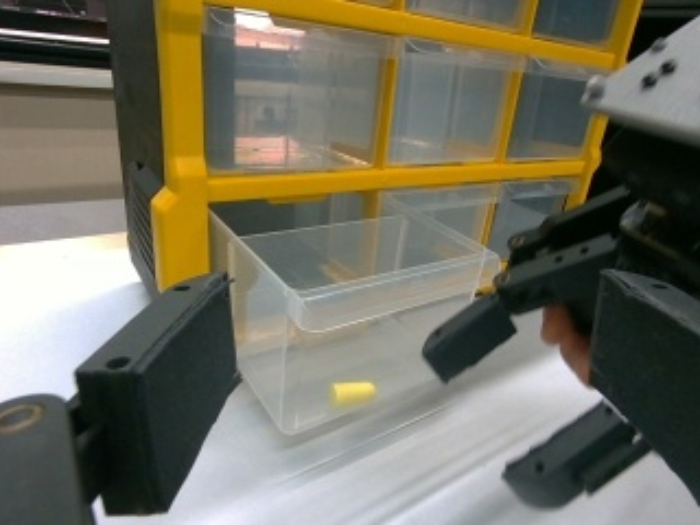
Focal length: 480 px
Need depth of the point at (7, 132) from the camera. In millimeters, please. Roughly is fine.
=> 1157 millimeters
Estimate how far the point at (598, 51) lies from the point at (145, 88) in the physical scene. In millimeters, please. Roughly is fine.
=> 341 millimeters
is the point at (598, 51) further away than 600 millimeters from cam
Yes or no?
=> no
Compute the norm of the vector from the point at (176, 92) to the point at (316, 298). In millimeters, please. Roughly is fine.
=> 122 millimeters
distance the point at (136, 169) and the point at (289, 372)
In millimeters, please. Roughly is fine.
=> 174 millimeters
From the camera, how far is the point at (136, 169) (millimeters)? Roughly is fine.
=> 300 millimeters
